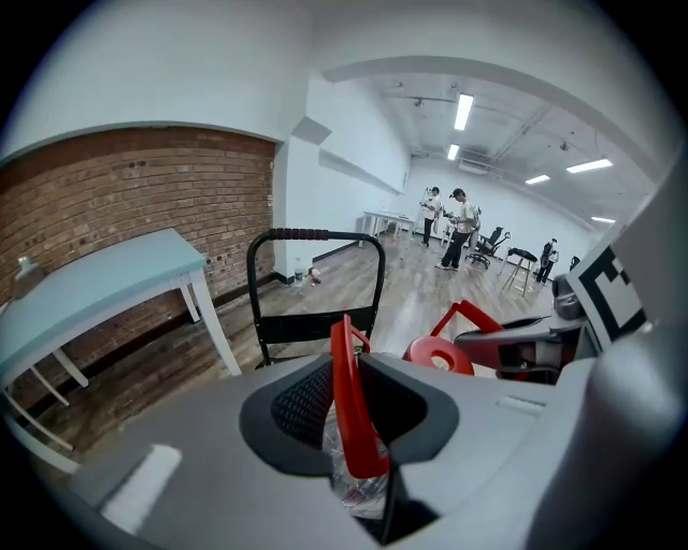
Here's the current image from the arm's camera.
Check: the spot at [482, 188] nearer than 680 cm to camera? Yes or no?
Yes
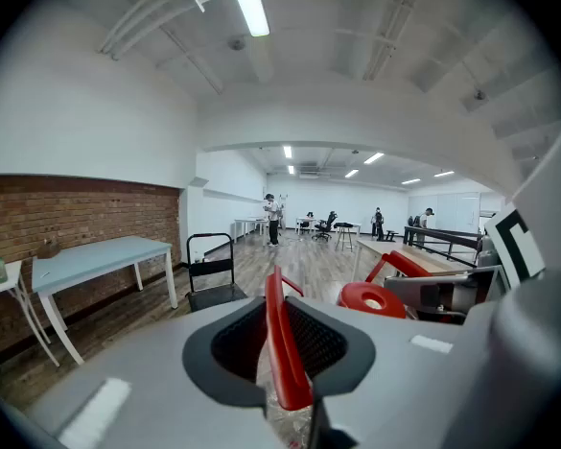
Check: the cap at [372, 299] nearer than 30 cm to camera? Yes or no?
Yes
